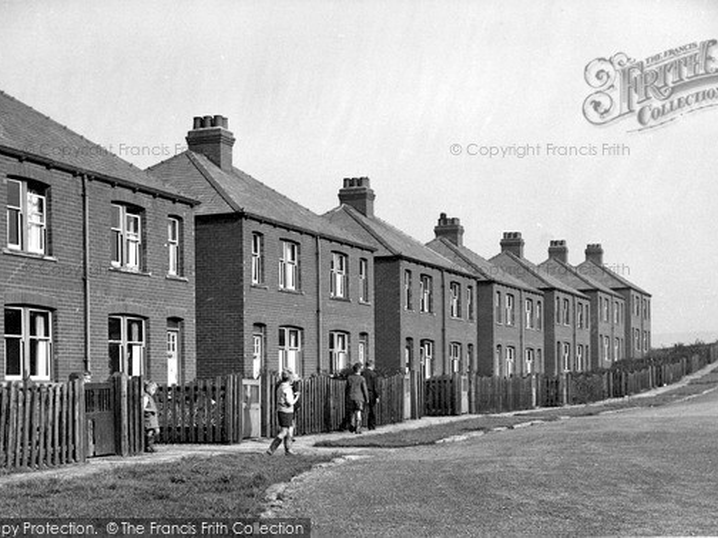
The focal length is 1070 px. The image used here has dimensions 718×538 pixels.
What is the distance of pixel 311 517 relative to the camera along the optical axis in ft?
36.7

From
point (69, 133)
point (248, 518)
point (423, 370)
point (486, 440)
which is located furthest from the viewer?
point (423, 370)

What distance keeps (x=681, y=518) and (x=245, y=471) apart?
6686 millimetres

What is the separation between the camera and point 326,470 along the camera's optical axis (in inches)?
642

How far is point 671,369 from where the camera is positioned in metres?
66.9

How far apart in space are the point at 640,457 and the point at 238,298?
17.1 metres

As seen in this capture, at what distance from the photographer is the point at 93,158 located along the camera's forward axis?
26.8 metres

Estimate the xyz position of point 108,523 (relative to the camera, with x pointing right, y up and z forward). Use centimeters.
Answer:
(-238, -242, 1019)

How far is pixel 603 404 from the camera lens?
43.0 metres

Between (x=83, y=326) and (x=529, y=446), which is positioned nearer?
(x=529, y=446)

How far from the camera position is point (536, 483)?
1374 centimetres

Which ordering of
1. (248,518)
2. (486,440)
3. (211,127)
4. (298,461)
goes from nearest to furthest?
(248,518) → (298,461) → (486,440) → (211,127)

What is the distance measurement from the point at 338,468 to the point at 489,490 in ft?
12.9

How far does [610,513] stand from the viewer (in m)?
11.3

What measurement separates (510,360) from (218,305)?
3056 cm

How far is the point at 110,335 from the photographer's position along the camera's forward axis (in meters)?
26.6

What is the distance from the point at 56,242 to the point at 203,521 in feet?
49.7

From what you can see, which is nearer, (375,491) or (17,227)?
(375,491)

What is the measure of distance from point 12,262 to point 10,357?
2035 millimetres

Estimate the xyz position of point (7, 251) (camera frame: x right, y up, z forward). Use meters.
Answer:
(-7.36, 0.37, 22.46)

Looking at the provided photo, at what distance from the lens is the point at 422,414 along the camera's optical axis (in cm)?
3558

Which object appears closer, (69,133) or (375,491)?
(375,491)

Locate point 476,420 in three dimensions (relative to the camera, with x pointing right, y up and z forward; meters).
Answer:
(3.35, -4.32, 30.62)
